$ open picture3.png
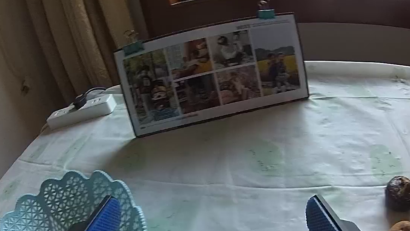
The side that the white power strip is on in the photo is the left.
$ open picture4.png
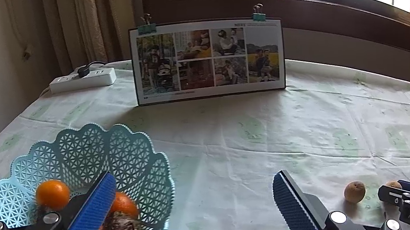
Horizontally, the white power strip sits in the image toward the left.
